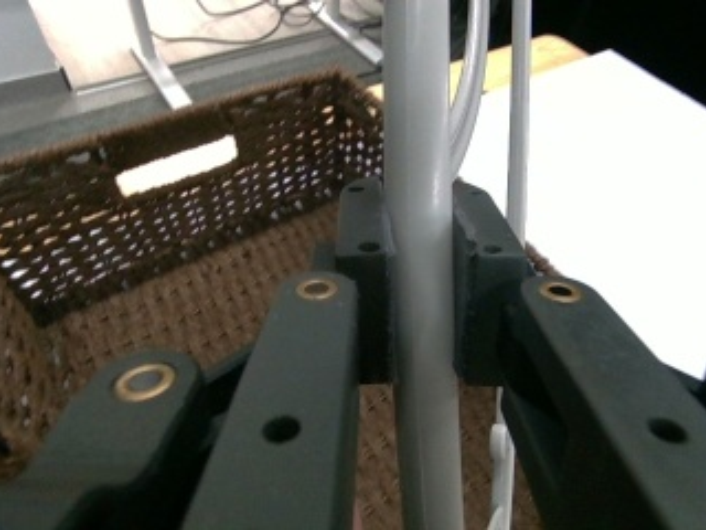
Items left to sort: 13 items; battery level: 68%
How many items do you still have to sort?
13 items
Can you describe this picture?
A dark gripper holds a pale grey tube above a brown woven basket, with a white surface to the right and cables on the floor in the background.
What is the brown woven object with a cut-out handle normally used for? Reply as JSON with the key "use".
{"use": "storing and carrying items"}
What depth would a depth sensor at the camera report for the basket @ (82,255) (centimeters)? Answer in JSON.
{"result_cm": 33.2}
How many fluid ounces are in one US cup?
There are 8 US fluid ounces in one US cup.
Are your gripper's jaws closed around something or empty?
They are closed around a pale grey tube.
